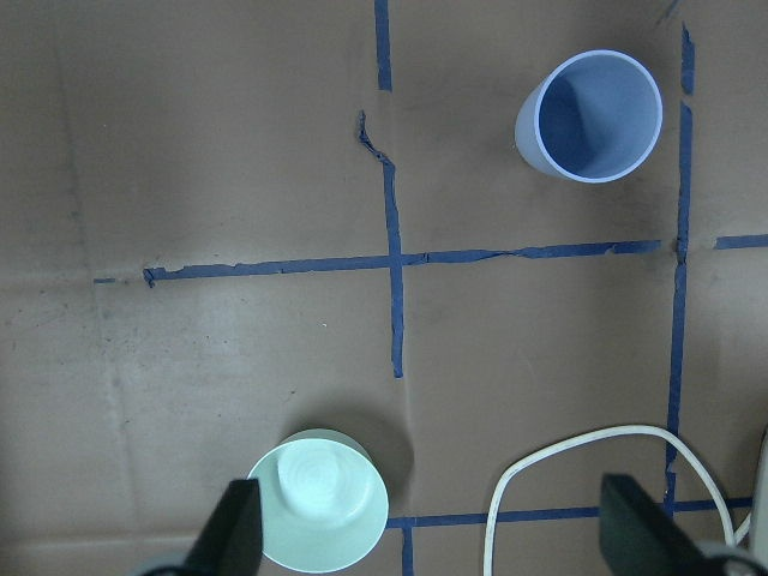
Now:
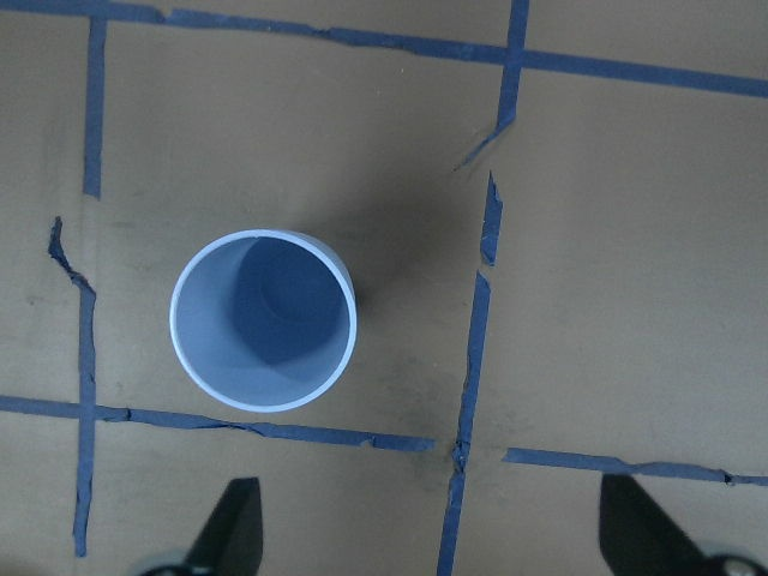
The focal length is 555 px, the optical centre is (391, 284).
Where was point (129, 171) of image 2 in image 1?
[412, 66]
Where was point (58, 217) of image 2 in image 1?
[362, 111]
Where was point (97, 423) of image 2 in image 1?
[404, 267]
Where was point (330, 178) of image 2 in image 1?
[563, 46]
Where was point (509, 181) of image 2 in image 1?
[698, 26]
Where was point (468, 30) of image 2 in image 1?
out of view
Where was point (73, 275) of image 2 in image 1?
[377, 154]
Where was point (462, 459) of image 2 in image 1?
[683, 251]
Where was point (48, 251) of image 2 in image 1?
[356, 138]
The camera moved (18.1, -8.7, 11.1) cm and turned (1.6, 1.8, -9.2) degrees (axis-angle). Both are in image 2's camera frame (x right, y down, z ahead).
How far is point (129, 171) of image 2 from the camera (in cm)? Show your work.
In image 1: (412, 66)
Lens distortion: small
Corrected for the turn = (412, 66) rotated by (-1.6, -1.8, 9.2) degrees = (427, 89)
Shift in x = 427 − 129 = 298 px
Pixels from centre = 427 − 391 = 36 px
Depth = (focal length × move right − pixels from centre × move ahead) / shift = (555 × 18.1 − 36 × 11.1) / 298 = (10045.5 − 399.6) / 298 = 9645.9 / 298 = 32.4 cm
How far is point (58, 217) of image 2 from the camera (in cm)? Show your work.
In image 1: (362, 111)
Lens distortion: small
Corrected for the turn = (362, 111) rotated by (-1.6, -1.8, 9.2) degrees = (372, 124)
Shift in x = 372 − 58 = 314 px
Pixels from centre = 372 − 391 = -19 px
Depth = (focal length × move right − pixels from centre × move ahead) / shift = (555 × 18.1 − (-19) × 11.1) / 314 = (10045.5 − (-210.9)) / 314 = 10256.4 / 314 = 32.7 cm
